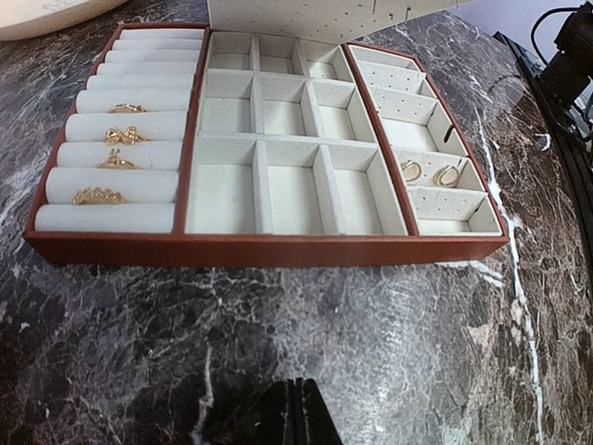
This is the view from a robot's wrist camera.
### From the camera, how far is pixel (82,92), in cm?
12.1cm

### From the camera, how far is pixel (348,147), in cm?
14.3cm

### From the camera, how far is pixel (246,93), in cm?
16.4cm

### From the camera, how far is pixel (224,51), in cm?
18.6cm

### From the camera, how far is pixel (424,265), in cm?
14.3cm

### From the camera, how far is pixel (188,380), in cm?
9.9cm

